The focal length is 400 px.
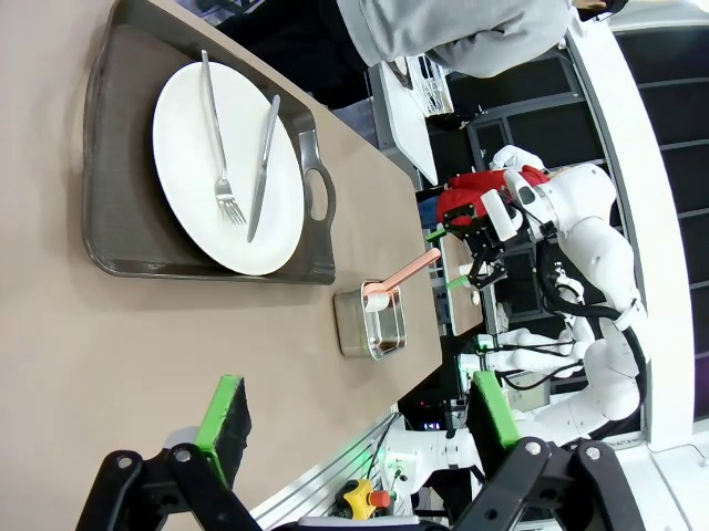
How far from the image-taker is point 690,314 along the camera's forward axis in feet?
11.16

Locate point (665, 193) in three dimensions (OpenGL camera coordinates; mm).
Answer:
(3548, 894, -3540)

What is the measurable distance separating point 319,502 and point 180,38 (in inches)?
32.54

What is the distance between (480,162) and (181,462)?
5344 mm

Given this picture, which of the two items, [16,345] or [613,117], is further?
[613,117]

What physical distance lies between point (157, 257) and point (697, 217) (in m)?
5.13

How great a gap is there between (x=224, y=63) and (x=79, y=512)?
1.623 feet

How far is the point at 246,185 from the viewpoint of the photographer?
0.45 metres

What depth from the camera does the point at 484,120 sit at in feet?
16.04

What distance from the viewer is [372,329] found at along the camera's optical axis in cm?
68.8

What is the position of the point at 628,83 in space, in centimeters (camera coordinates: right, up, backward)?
(331.2, 226.6, -365.3)

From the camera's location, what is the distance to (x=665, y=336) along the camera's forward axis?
3534 mm

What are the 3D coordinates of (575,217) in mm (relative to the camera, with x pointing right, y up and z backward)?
(372, 91, -601)

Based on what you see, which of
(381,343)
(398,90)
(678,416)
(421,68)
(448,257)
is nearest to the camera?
(381,343)

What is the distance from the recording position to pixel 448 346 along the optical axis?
2105 millimetres

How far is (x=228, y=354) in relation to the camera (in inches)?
15.78

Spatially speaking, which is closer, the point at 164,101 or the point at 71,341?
the point at 71,341

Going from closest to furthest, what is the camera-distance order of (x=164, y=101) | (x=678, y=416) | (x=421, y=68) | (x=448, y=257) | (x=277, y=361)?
1. (x=164, y=101)
2. (x=277, y=361)
3. (x=421, y=68)
4. (x=448, y=257)
5. (x=678, y=416)

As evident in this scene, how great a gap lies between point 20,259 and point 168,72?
0.856 ft

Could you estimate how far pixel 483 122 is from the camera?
4902mm

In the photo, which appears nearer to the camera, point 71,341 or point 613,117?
point 71,341

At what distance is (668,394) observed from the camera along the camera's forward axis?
344.7cm

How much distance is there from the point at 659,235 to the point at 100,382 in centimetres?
496.4
